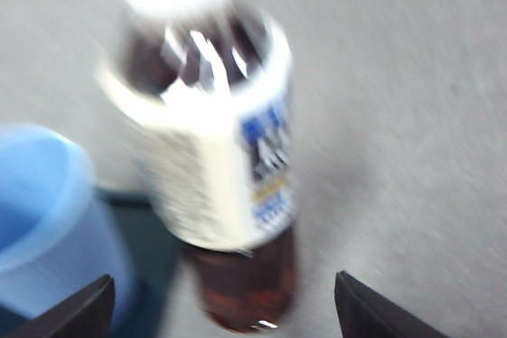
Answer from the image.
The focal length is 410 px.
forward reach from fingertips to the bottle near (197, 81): 0.011 meters
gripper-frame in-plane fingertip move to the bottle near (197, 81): 0.008 meters to the left / 0.059 meters up
